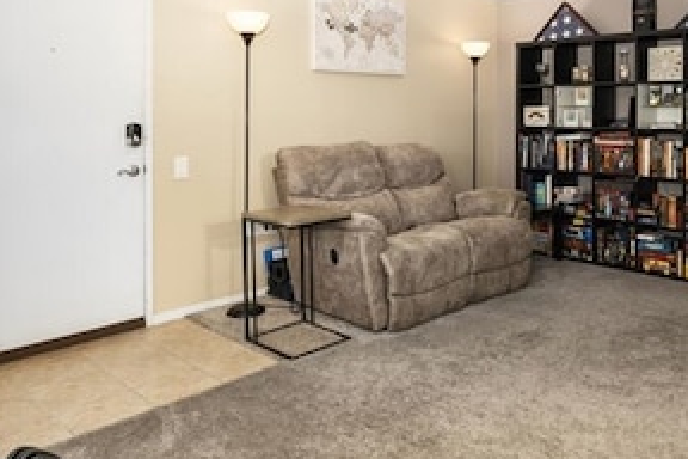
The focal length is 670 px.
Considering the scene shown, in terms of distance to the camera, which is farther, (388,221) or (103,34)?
(388,221)

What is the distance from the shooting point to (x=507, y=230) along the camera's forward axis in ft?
14.3

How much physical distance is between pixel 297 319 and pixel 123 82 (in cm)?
165

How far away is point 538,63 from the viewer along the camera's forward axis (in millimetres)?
5569

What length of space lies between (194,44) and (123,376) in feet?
6.10

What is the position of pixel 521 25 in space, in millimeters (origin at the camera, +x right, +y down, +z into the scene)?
(1623, -1854, 5779)

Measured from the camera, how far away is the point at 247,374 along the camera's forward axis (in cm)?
335

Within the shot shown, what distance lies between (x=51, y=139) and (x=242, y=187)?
1156 millimetres

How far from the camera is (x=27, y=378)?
3.46m

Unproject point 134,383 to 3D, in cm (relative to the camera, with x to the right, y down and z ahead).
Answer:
(-91, 66, 332)

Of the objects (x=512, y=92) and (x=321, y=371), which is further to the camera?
(x=512, y=92)

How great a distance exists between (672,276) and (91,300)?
3748 millimetres

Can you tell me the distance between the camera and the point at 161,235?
4.09 meters

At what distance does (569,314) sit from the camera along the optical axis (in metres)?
3.98

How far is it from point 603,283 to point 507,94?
7.06 ft

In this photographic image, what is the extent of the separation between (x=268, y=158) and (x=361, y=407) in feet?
6.71

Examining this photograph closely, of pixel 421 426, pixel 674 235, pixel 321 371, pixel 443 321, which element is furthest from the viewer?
pixel 674 235

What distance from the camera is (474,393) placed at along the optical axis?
2995 millimetres

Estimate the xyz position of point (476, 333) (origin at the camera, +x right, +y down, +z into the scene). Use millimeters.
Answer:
(733, 543, 3711)

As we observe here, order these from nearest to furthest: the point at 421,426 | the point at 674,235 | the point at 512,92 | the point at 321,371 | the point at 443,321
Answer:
the point at 421,426 < the point at 321,371 < the point at 443,321 < the point at 674,235 < the point at 512,92

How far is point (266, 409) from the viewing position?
2953 mm

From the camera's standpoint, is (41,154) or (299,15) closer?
(41,154)

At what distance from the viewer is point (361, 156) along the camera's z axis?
461 cm
